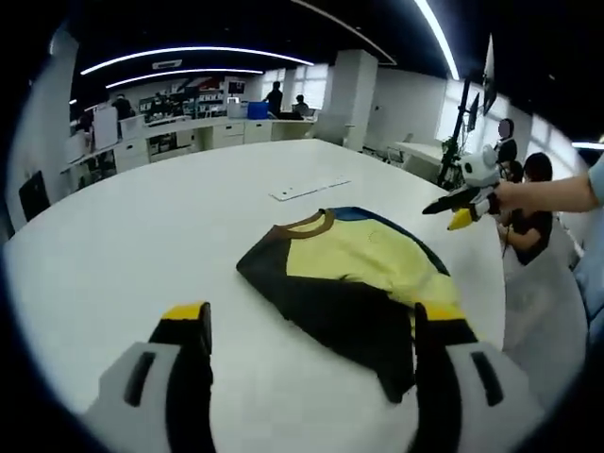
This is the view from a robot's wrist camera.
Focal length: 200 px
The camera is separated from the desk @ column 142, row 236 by 29.1 cm.
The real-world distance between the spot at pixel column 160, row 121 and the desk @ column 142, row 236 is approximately 490.3 cm.
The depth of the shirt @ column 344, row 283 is 23.6 cm.
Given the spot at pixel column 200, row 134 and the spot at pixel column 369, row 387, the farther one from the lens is the spot at pixel column 200, row 134.
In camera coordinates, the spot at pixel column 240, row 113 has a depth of 238.4 cm.
